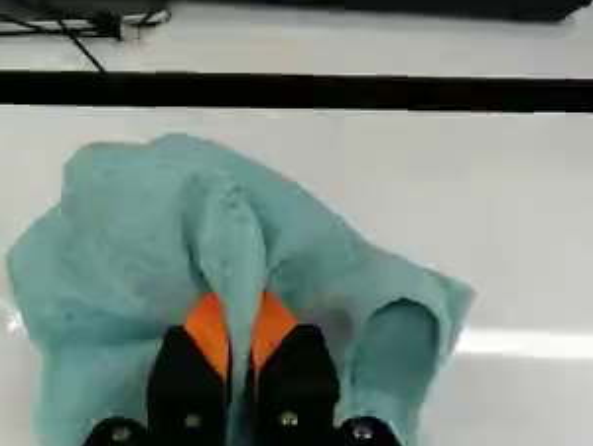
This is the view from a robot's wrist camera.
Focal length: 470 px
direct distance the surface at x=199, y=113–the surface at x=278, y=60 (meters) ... 0.069
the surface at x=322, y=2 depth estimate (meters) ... 0.350
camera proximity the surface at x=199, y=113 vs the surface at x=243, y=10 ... surface at x=199, y=113
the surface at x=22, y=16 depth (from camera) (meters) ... 0.306
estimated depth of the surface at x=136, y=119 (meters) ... 0.286
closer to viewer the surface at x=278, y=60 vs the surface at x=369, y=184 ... surface at x=369, y=184
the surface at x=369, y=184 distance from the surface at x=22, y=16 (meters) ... 0.261
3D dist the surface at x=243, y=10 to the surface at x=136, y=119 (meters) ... 0.123
